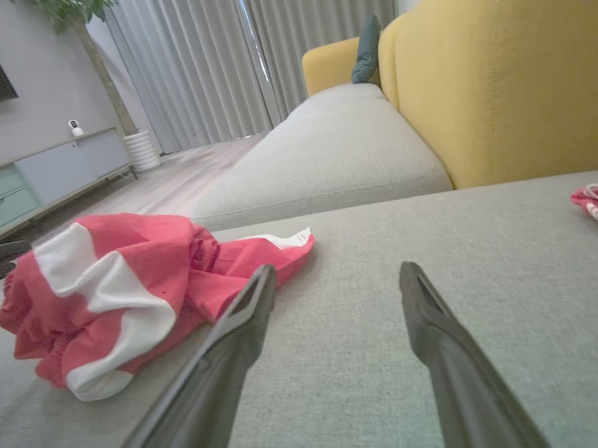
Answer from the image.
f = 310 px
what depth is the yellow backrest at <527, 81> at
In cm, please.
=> 40
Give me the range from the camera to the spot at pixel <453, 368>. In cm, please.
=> 6
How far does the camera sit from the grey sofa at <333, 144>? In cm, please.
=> 77
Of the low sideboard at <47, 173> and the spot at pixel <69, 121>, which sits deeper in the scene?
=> spot at pixel <69, 121>
